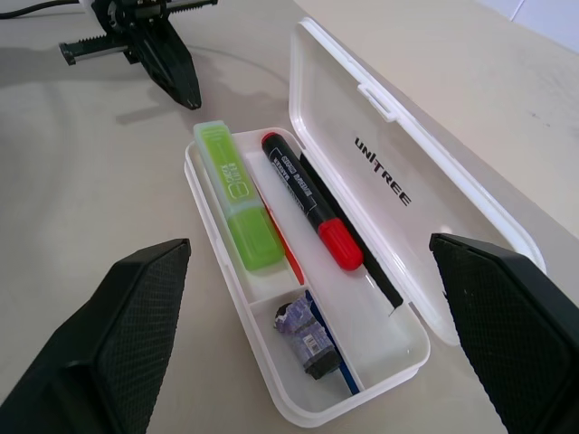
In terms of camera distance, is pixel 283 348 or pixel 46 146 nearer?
pixel 283 348

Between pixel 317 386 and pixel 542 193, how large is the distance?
25.7cm

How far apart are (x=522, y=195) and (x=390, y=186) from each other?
0.153 m

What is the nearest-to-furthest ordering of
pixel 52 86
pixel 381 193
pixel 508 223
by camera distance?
pixel 508 223
pixel 381 193
pixel 52 86

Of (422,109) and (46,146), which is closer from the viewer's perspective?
(46,146)

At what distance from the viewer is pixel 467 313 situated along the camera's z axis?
8.4cm

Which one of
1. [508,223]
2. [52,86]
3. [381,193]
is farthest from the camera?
[52,86]

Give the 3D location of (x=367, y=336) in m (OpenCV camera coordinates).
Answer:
(0.046, 0.067, 0.197)

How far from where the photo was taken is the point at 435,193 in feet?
0.606

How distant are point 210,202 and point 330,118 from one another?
0.103m

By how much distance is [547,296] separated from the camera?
2.53 inches

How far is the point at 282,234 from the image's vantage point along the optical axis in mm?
223

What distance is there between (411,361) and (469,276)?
4.87 inches

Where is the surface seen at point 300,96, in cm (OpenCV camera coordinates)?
(1.3, -9.3, 27.4)

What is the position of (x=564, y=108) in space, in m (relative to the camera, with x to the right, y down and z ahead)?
(0.317, -0.123, 0.398)

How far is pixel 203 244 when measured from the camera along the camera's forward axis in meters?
0.226

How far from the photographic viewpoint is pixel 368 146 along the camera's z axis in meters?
0.223

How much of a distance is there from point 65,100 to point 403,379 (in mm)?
329

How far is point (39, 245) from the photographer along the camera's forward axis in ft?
0.692

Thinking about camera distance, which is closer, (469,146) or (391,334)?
(391,334)

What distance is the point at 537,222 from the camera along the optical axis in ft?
0.893

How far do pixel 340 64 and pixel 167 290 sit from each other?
180 mm

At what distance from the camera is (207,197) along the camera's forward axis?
0.254 m
